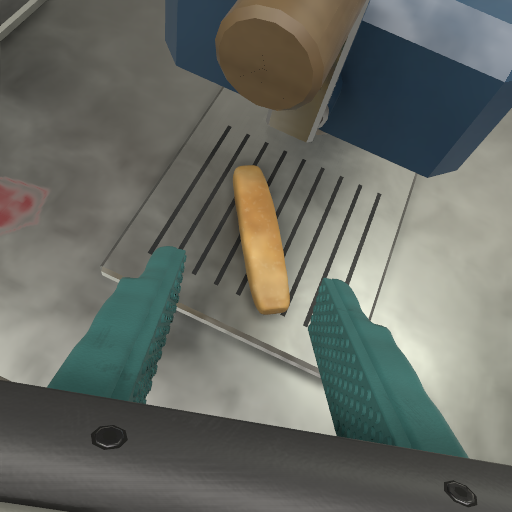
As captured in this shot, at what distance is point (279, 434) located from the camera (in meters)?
0.07

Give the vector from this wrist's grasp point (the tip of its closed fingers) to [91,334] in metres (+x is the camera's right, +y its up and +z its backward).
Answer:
(-0.035, -0.004, 0.077)

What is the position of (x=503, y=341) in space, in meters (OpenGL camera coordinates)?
(0.221, -0.076, -0.427)

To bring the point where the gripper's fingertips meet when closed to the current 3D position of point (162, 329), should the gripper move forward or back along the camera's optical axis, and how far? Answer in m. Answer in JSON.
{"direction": "back", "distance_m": 0.055}

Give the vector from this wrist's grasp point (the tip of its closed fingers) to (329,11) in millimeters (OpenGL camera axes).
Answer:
(16, 58, 99)

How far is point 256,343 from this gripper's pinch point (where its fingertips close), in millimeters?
199

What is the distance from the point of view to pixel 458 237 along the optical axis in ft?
1.55

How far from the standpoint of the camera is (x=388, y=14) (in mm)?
167

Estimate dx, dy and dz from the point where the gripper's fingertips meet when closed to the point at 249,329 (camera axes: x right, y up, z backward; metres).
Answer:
(-0.002, -0.044, -0.192)

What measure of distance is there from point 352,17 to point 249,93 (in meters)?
0.03

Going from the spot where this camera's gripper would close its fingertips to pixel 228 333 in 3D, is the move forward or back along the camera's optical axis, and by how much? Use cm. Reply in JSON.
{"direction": "forward", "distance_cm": 19.6}

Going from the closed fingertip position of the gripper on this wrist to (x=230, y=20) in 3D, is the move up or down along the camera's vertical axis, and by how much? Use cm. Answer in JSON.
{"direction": "up", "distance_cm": 5.6}

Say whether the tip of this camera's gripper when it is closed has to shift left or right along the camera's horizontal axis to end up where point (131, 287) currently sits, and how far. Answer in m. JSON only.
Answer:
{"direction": "left", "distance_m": 0.033}

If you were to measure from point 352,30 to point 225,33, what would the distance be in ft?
0.23

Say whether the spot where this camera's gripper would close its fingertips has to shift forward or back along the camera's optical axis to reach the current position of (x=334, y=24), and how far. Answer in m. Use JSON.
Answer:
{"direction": "back", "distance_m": 0.098}

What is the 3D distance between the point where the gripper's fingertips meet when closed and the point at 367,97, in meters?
0.09

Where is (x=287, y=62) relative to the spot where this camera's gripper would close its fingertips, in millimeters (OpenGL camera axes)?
(8, 49, 99)

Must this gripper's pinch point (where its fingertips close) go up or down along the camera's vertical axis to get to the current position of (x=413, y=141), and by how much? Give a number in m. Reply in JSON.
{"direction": "up", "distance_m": 0.062}

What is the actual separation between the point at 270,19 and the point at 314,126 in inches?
3.95

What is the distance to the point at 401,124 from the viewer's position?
198 millimetres
